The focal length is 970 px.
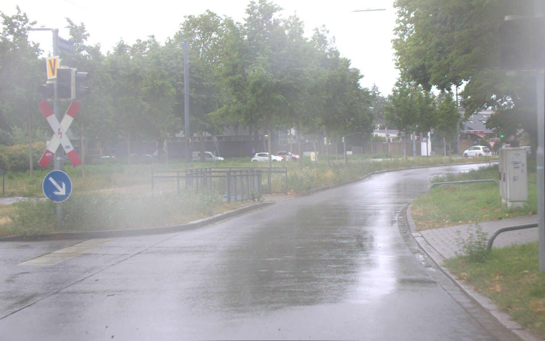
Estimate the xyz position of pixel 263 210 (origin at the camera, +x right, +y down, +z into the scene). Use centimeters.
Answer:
(-19, 111, 2511)

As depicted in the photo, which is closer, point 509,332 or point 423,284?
point 509,332

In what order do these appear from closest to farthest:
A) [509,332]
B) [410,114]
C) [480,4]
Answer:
[509,332]
[480,4]
[410,114]

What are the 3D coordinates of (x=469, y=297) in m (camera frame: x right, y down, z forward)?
(2.13, 1.38, 10.37)

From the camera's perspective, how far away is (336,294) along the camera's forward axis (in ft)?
35.2

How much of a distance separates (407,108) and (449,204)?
52.5 metres

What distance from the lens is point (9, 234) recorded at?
17054 mm

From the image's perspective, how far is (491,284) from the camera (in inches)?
411

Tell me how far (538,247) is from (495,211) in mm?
8318

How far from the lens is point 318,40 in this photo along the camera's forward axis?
43349 millimetres

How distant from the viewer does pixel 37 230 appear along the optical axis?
16895 mm

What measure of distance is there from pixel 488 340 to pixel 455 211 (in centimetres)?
1398

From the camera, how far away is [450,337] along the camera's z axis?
808 centimetres

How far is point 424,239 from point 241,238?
3.30 meters

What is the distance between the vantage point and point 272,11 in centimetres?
3670

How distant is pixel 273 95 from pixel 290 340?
2848 cm

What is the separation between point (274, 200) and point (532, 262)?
17.9 metres

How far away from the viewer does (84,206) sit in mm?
17758

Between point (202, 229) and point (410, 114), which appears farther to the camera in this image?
point (410, 114)

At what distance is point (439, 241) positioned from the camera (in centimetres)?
1599

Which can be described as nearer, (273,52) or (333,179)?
(273,52)

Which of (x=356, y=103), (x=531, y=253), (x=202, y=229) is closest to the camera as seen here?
(x=531, y=253)

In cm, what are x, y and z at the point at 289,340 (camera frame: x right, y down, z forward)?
(16, 138, 783)
